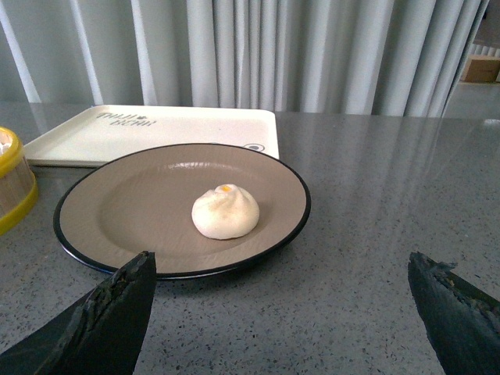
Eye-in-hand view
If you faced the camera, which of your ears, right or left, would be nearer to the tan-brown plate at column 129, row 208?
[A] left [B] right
B

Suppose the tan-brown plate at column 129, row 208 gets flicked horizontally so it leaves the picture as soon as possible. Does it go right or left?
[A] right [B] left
B

